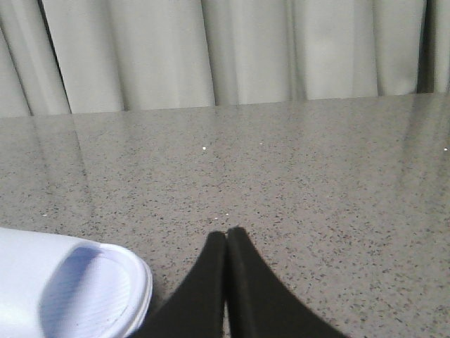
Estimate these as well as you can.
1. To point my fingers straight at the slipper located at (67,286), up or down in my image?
To face the slipper located at (67,286) head-on, the arm should shift in its camera frame down.
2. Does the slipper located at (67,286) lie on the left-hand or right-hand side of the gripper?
To grasp the slipper located at (67,286), the jaws have to slide left.
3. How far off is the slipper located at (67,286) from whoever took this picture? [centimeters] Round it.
The depth at the slipper located at (67,286) is 20 centimetres.
